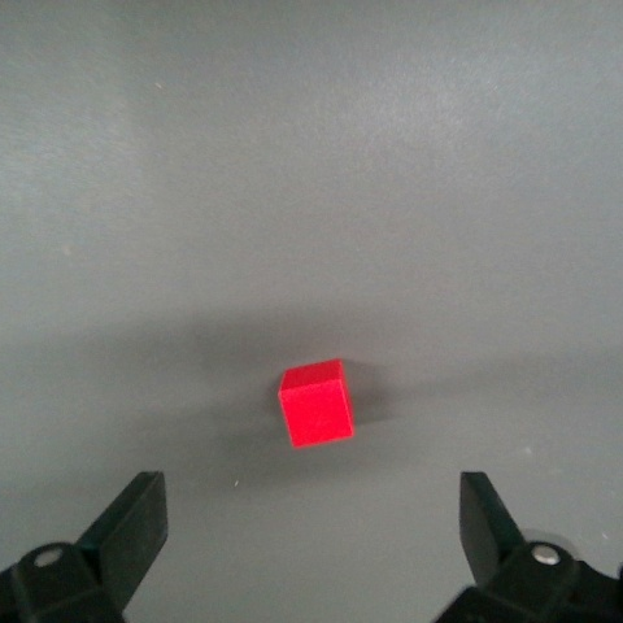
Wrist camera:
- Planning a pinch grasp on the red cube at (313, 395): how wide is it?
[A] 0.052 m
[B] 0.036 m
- B
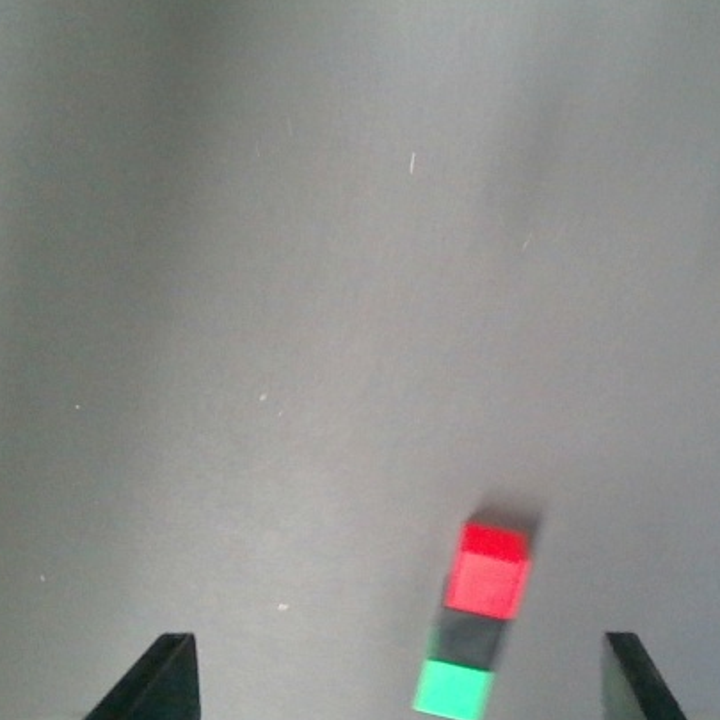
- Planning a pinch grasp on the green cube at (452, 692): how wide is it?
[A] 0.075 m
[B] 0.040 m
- B
